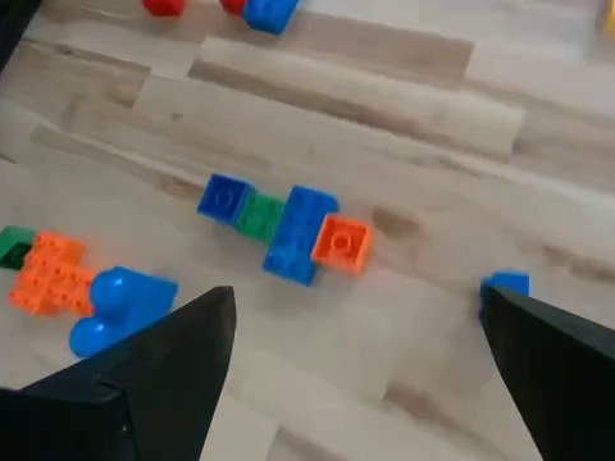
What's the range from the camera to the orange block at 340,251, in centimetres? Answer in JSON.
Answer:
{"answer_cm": 27.6}
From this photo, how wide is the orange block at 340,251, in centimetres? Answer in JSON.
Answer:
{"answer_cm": 3.5}
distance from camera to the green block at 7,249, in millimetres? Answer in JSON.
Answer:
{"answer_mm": 337}
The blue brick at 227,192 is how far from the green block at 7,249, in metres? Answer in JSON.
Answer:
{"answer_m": 0.193}
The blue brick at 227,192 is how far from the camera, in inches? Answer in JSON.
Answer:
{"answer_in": 12.2}
